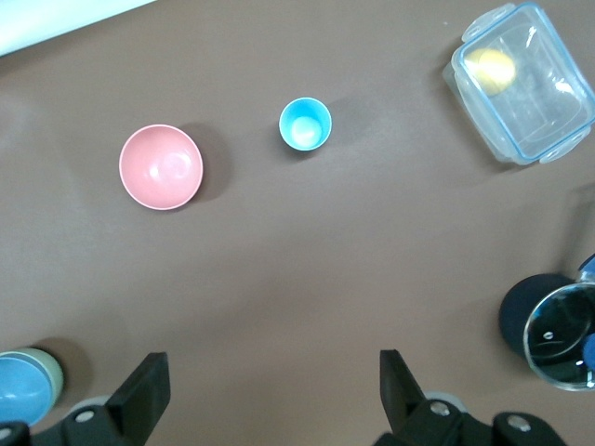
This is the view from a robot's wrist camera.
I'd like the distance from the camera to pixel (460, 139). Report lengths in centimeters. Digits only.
59.5
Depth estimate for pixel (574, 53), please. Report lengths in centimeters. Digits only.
57.2
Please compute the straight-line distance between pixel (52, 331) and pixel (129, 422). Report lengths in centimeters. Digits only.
69.2
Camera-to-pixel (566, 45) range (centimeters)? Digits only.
57.1
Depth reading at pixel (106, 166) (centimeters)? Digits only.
62.3
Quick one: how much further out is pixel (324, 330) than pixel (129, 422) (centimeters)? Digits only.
52.5
